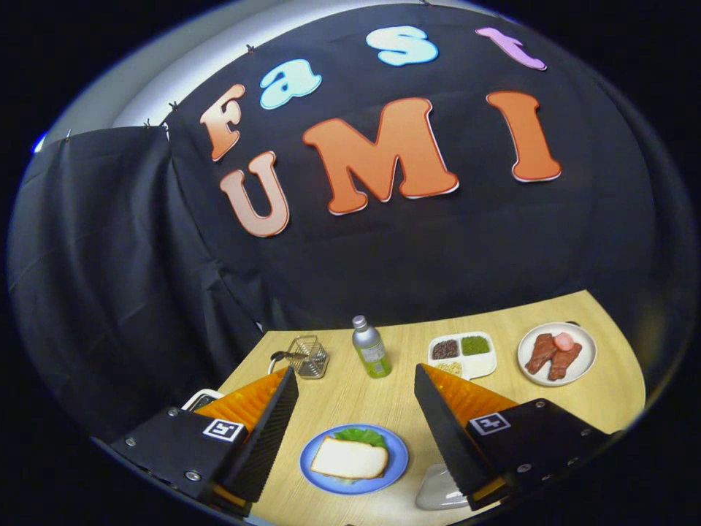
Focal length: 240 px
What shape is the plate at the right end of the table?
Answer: It is round.
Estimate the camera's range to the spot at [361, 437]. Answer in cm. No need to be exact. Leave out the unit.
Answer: 33
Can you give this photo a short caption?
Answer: Gripper over a table of food
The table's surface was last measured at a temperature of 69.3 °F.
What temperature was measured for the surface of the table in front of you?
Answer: 69.3 °F
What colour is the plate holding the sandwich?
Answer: Blue
